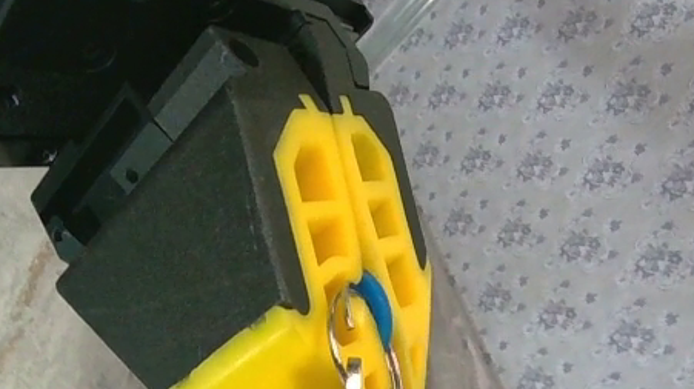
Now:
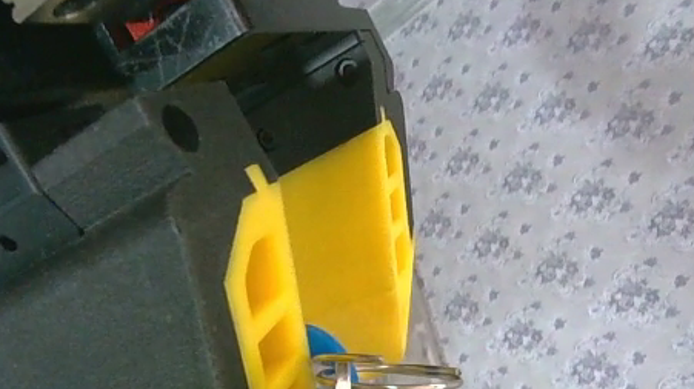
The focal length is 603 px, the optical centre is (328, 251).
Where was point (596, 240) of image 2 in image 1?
[613, 213]
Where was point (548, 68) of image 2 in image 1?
[543, 60]
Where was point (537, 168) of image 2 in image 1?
[547, 154]
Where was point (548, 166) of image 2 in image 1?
[557, 151]
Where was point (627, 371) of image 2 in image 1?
[662, 333]
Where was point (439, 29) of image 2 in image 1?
[435, 41]
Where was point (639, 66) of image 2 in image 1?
[628, 45]
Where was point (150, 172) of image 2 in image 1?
moved
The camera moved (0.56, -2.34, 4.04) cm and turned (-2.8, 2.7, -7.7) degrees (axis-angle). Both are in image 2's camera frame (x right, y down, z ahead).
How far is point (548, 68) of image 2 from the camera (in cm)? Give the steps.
Match in image 1: (543, 60)
Lens distortion: small
Without the rotation = (543, 60) rotated by (2.8, -2.7, 7.7) degrees = (540, 59)
Disparity in y = 59 - 68 = -9 px, too small to triangulate
Depth ~ 70.6 cm
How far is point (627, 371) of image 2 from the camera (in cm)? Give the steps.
Match in image 1: (662, 333)
Lens distortion: small
Without the rotation = (662, 333) rotated by (2.8, -2.7, 7.7) degrees = (612, 342)
Disparity in y = 342 - 371 = -29 px
Pixels from centre = 342 - 251 = 91 px
Depth = (focal length * move down - pixels from centre * move ahead) / disparity = (603 * (-2.34) - 91 * 4.04) / (-29) = (-1411.02 - 367.64) / (-29) = -1778.66 / (-29) = 61.3 cm
